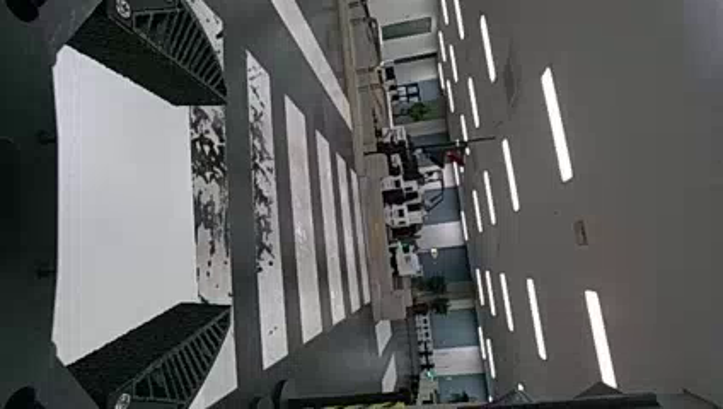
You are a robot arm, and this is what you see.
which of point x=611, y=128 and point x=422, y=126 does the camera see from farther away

Point x=422, y=126

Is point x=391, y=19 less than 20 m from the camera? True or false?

True

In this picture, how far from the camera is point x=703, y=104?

1.99 m

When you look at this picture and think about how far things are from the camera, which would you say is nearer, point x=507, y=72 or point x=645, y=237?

Point x=645, y=237

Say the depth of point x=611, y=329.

3.40 m

